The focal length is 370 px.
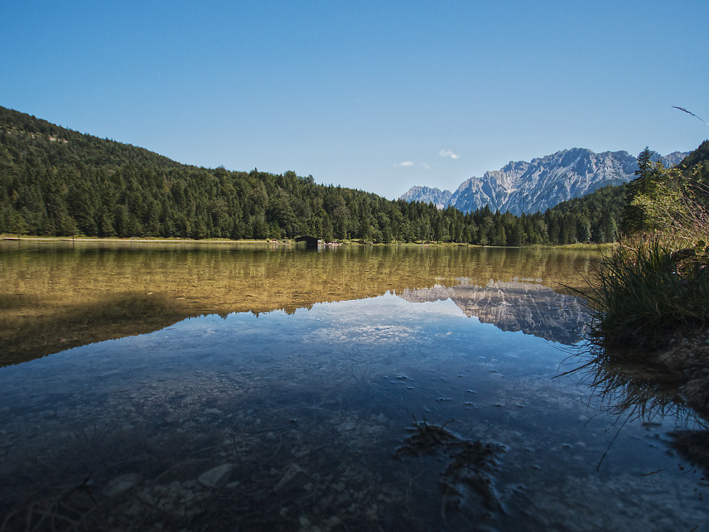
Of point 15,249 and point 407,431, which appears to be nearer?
point 407,431

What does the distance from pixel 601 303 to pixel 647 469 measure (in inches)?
236

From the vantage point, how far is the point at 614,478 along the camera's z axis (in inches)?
130

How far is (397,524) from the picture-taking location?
2.81m

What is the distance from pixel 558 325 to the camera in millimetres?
9962

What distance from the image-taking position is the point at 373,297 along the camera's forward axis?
1405cm

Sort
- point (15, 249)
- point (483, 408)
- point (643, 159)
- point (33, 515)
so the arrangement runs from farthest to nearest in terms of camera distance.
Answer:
point (643, 159) → point (15, 249) → point (483, 408) → point (33, 515)

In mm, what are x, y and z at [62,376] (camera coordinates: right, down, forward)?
(-4554, 1734, 5947)

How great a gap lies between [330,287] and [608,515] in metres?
14.2

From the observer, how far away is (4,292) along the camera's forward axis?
44.4ft

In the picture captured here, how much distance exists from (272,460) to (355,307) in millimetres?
8613

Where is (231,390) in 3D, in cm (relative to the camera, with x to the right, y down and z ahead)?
(-178, 182, 545)

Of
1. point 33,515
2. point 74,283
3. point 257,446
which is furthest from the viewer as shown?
point 74,283

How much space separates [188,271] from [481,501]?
23407 millimetres

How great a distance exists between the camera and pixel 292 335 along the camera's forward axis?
28.2 feet

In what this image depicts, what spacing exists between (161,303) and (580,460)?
39.6ft

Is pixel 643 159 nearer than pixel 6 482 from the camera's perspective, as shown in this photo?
No

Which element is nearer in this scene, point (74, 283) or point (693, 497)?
point (693, 497)

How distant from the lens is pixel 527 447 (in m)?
3.89

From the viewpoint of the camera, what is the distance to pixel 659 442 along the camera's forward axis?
387cm

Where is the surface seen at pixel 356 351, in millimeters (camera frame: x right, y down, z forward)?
(51, 1718, 7403)

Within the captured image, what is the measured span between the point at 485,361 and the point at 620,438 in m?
2.87

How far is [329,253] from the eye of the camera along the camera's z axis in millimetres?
61480
